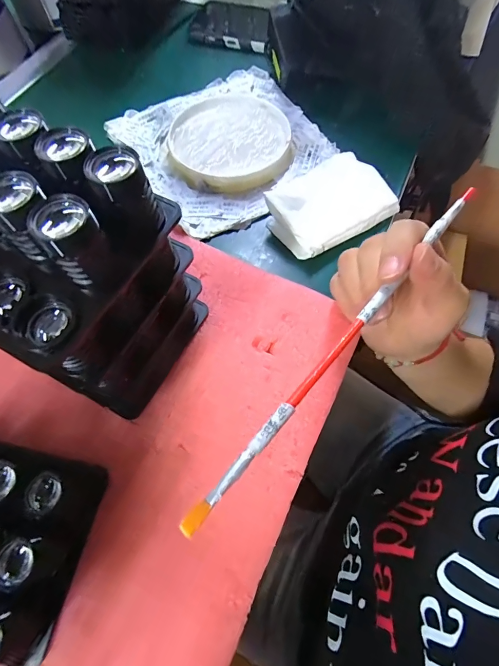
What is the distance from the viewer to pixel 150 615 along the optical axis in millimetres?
187

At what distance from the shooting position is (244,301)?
265 mm

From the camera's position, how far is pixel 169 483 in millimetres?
212

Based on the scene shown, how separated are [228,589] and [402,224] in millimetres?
227

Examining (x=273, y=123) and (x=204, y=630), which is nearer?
(x=204, y=630)

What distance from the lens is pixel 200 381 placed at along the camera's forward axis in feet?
0.783

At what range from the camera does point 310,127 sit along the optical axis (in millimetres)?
355

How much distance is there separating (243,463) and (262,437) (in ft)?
0.040

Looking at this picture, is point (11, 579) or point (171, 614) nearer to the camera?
point (11, 579)

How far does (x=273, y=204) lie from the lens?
0.282 m

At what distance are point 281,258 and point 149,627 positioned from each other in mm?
276

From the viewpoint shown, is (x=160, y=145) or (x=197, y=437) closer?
(x=197, y=437)

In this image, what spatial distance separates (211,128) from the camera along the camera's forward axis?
341 millimetres

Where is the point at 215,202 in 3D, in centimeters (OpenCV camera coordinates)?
(-3.1, -12.1, 31.7)

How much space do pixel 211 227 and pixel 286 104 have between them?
0.614ft

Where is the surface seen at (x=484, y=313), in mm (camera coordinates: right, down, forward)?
(661, -54, 956)

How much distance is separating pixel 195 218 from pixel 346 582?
342 mm

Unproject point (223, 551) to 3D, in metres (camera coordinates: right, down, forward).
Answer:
(-0.015, 0.127, 0.198)

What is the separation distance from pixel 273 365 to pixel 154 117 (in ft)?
0.985

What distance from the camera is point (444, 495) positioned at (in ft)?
0.880

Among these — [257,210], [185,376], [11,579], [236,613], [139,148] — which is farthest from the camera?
[139,148]

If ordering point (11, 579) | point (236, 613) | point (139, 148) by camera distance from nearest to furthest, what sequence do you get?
point (11, 579) → point (236, 613) → point (139, 148)

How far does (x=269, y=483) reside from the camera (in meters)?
0.211
